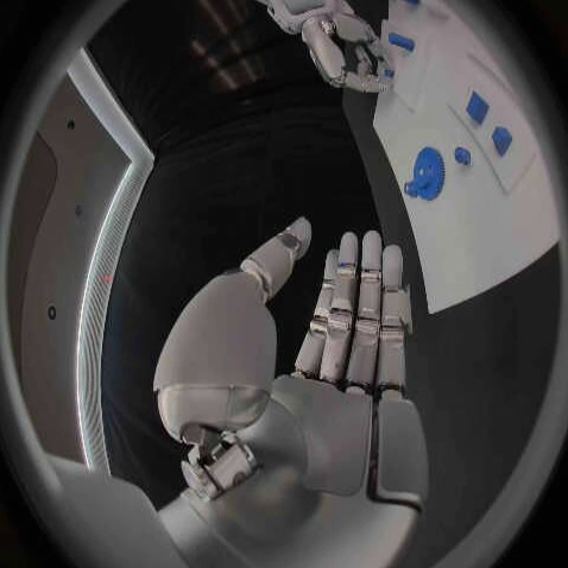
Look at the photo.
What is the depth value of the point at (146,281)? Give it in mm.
Roughly 837mm.
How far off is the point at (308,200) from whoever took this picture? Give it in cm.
That's 71.4cm.
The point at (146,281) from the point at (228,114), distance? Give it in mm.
~1103mm
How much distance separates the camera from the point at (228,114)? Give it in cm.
Its depth is about 89.8cm.
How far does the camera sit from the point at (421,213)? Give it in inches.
It's about 7.3in away.
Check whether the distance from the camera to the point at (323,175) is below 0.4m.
no
